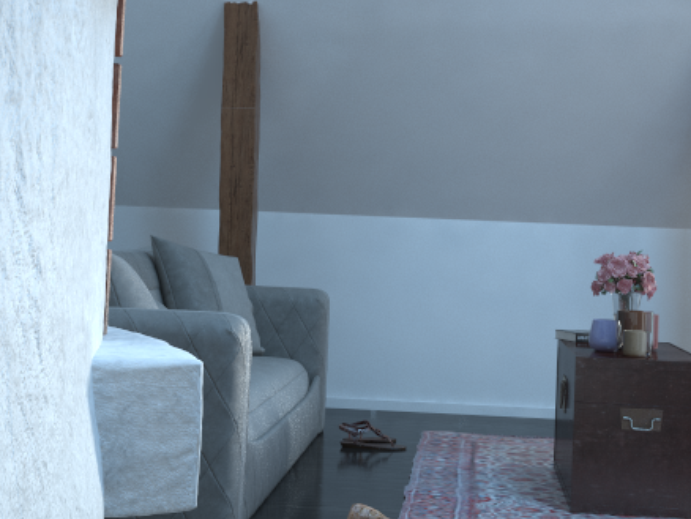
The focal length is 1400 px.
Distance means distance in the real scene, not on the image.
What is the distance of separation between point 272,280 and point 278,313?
1.05 metres

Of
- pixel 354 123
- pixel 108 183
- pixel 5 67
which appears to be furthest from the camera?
pixel 354 123

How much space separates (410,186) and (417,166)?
13 centimetres

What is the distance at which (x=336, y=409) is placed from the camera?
22.7 feet

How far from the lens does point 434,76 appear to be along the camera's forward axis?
6362 mm

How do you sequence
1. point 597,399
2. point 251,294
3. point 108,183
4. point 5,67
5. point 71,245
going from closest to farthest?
1. point 5,67
2. point 71,245
3. point 108,183
4. point 597,399
5. point 251,294

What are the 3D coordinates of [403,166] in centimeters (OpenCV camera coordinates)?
(28, -45, 672)

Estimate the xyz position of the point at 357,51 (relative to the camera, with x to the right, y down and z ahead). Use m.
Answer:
(0.05, -0.95, 6.31)

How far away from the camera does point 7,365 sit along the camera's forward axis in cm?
139

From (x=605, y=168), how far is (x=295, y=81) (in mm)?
1526

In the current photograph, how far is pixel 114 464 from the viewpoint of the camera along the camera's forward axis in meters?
1.91

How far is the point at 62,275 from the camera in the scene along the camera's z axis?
1620mm

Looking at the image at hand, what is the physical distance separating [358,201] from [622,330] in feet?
7.67

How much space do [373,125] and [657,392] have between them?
8.33ft

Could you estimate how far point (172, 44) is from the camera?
6.39 m

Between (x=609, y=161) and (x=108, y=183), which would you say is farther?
(x=609, y=161)

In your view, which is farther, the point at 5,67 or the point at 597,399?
the point at 597,399

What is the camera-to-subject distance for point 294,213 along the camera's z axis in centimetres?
698

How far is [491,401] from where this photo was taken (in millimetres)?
6906

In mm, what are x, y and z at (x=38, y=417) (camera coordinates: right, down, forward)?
(-316, 161, 1472)

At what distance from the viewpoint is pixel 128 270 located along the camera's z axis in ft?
13.4

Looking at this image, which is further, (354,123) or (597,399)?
(354,123)

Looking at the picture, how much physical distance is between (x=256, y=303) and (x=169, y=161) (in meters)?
1.20
